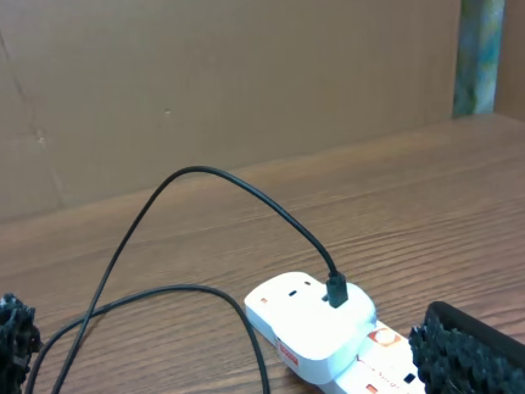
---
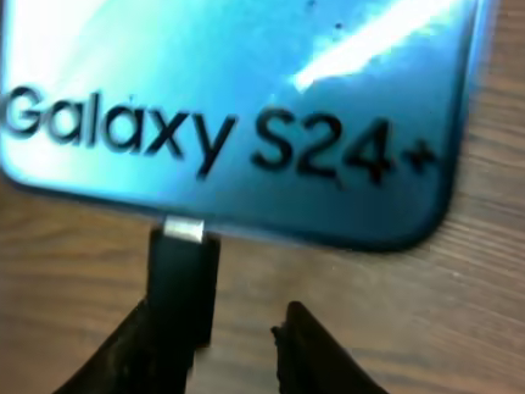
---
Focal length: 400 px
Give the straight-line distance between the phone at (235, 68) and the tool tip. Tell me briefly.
Right now, the phone at (235, 68) is 6.4 centimeters from the gripper tips.

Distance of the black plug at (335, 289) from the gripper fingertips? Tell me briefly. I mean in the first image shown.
The straight-line distance between the gripper tips and the black plug at (335, 289) is 18.6 centimeters.

